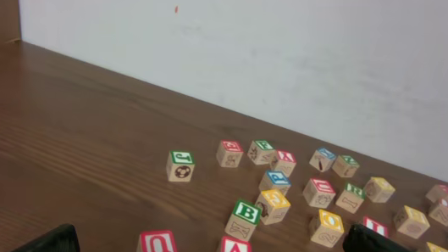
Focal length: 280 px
> If you use the yellow-faced cube located at (412, 222) as a reference, is the wooden cube located at (157, 249) on the left or the right in the photo?
left
> camera-relative depth of the yellow-faced cube located at (412, 222) versus the wooden cube located at (157, 249): closer or farther?
farther
